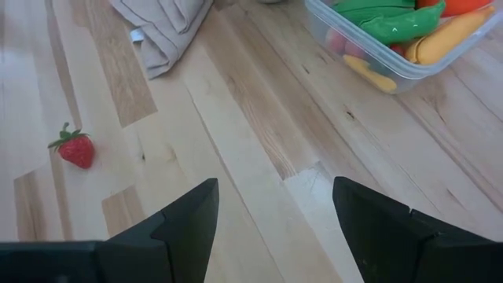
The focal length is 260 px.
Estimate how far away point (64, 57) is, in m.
0.358
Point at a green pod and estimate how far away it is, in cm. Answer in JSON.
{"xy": [398, 28], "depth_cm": 26.1}
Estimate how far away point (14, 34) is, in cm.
38.9
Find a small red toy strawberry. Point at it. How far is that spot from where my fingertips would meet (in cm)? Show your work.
Where the fingertips would meet: at (277, 186), depth ≈ 10.9 cm
Small red toy strawberry: at (74, 146), depth ≈ 26.7 cm
Forward = object depth - fingertip depth = 26.7 - 10.9 = 15.8 cm
Right of the fingertips ≈ -19.9 cm
Down from the fingertips ≈ -1.5 cm
Distance = √(forward² + right² + down²) = √(15.8² + (-19.9)² + (-1.5)²) = 25.5 cm
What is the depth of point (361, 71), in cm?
29.1
